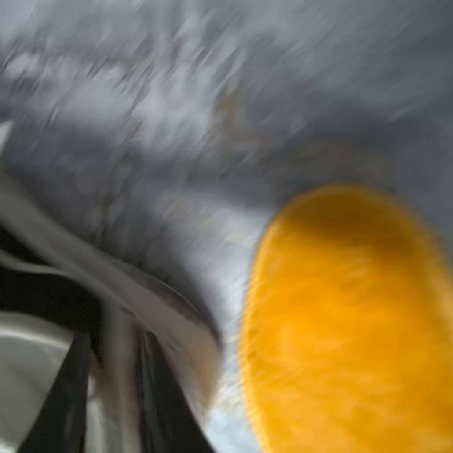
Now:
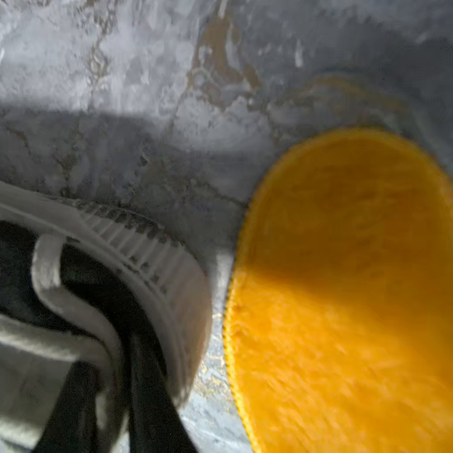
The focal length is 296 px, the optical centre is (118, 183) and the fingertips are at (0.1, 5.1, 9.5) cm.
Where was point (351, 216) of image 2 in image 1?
[345, 258]
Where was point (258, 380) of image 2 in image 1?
[271, 397]
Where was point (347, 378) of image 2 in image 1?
[348, 401]
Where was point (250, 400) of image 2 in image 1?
[265, 415]
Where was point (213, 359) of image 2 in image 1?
[232, 377]
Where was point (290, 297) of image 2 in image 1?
[296, 325]
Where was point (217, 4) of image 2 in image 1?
[227, 83]
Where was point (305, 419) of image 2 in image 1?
[313, 436]
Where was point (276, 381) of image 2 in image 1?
[287, 400]
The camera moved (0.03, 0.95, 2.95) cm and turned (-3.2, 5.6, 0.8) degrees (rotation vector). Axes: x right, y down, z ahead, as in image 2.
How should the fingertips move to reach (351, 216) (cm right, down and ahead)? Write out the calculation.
Match in image 1: (345, 258)
Lens distortion: small
Without the rotation = (345, 258) rotated by (3.2, -5.6, -0.8) degrees = (301, 234)
Parallax in x = 301 - 351 = -50 px
Pixels from centre = 301 - 118 = 183 px
Depth = (focal length * move right - pixels from centre * move ahead) / parallax = (296 * 0.03 - 183 * 2.95) / (-50) = (8.88 - 539.85) / (-50) = -530.97 / (-50) = 10.6 cm
Right of the camera = (x - centre x) * depth / focal length = (351 - 118) * 10.6 / 296 = 8.3 cm
Down from the camera = (y - centre y) * depth / focal length = (216 - 183) * 10.6 / 296 = 1.2 cm
Offset = (right, down, depth) - fingertips = (8.3, 1.2, 10.6) - (0.1, 5.1, 9.5) = (8.2, -3.9, 1.1) cm
Would the fingertips close on that exact spot? no
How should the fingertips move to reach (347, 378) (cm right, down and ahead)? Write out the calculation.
Match in image 1: (348, 401)
Lens distortion: small
Without the rotation = (348, 401) rotated by (3.2, -5.6, -0.8) degrees = (300, 361)
Parallax in x = 300 - 347 = -47 px
Pixels from centre = 300 - 118 = 182 px
Depth = (focal length * move right - pixels from centre * move ahead) / parallax = (296 * 0.03 - 182 * 2.95) / (-47) = (8.88 - 536.9) / (-47) = -528.02 / (-47) = 11.2 cm
Right of the camera: about 8.7 cm
Down from the camera: about 6.9 cm
Offset = (right, down, depth) - fingertips = (8.7, 6.9, 11.2) - (0.1, 5.1, 9.5) = (8.6, 1.8, 1.7) cm
Would the fingertips close on that exact spot? no
